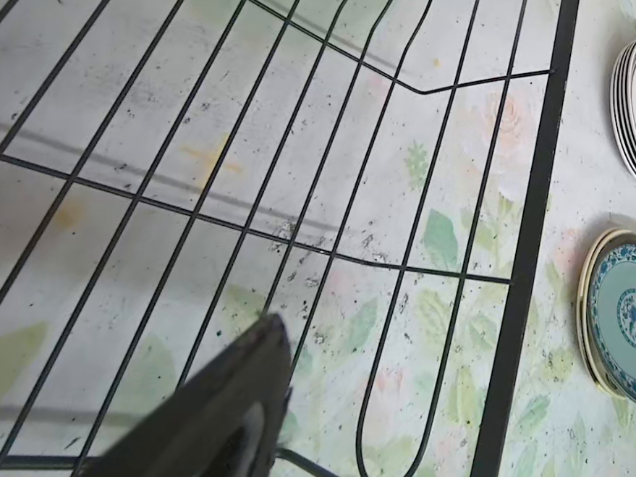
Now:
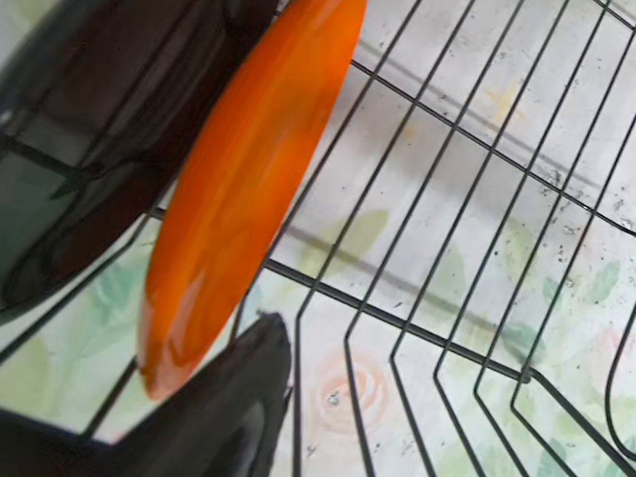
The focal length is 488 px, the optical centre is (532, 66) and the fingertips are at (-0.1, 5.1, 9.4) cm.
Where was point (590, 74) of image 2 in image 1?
[319, 113]
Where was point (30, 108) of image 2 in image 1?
out of view
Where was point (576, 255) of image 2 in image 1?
[317, 307]
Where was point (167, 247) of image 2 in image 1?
out of view
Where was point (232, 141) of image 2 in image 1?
out of view
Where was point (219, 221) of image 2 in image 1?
out of view
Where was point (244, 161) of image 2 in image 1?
out of view
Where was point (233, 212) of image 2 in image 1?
out of view
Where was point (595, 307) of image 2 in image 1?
[353, 356]
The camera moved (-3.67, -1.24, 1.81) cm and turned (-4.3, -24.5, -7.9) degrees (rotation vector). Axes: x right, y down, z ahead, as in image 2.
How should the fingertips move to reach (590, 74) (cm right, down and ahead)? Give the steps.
In image 1: (319, 113)
Lens distortion: small
Without the rotation = (319, 113) rotated by (4.3, 24.5, 7.9) degrees = (538, 60)
Disparity in x = 538 − 590 = -52 px
Pixels from centre = 538 − 532 = 6 px
Depth = (focal length × move right − pixels from centre × move ahead) / disparity = (488 × (-3.67) − 6 × 1.81) / (-52) = (-1790.96 − 10.86) / (-52) = -1801.82 / (-52) = 34.7 cm
Right of the camera = (x − centre x) × depth / focal length = (590 − 532) × 34.7 / 488 = 4.1 cm
Down from the camera = (y − centre y) × depth / focal length = (74 − 66) × 34.7 / 488 = 0.6 cm
From the fingertips = (right, down, depth) − fingertips = (4.1, 0.6, 34.7) − (-0.1, 5.1, 9.4) = (4.2, -4.5, 25.3) cm
Between the fingers? no
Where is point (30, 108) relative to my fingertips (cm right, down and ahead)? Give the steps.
In image 1: out of view, so can't triangulate
Depth by eye ≈ 12.0 cm
Right of the camera = (x − centre x) × depth / focal length = (30 − 532) × 12.0 / 488 = -12.3 cm
Down from the camera = (y − centre y) × depth / focal length = (108 − 66) × 12.0 / 488 = 1.0 cm
From the fingertips = (right, down, depth) − fingertips = (-12.3, 1.0, 12.0) − (-0.1, 5.1, 9.4) = (-12.2, -4.1, 2.6) cm
Between the fingers? no
